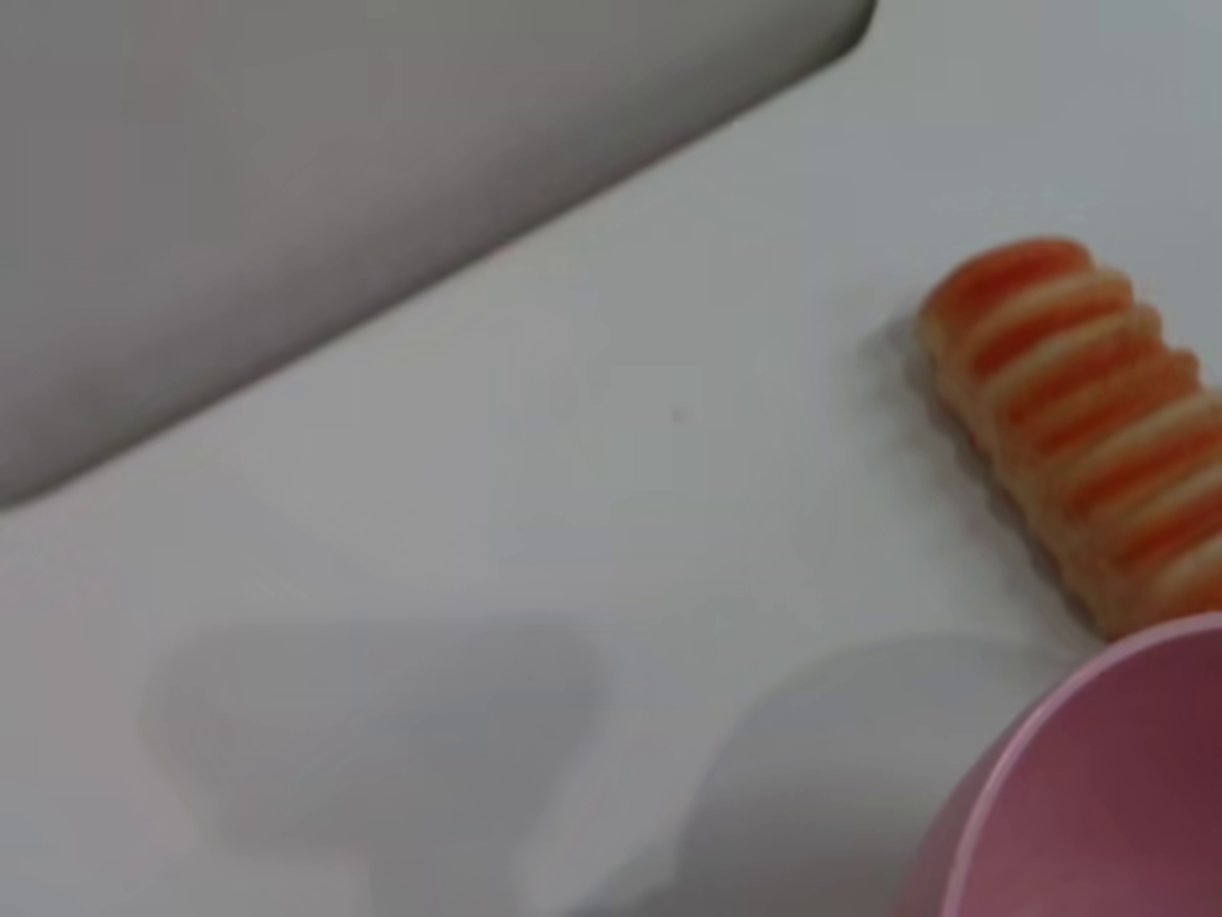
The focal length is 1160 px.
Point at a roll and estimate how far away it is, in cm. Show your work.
Pixel: (1087, 428)
Endpoints: (1007, 494), (1197, 366)
Size in the image = √((1197 − 1007)² + (494 − 366)²) = 229 px
True size ≈ 5.7 cm
Depth = focal length × true size ÷ size in the image = 1160 × 5.7 ÷ 229 = 28.9 cm
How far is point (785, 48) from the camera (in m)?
0.426
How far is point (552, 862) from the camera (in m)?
0.257
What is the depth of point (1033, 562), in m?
0.303
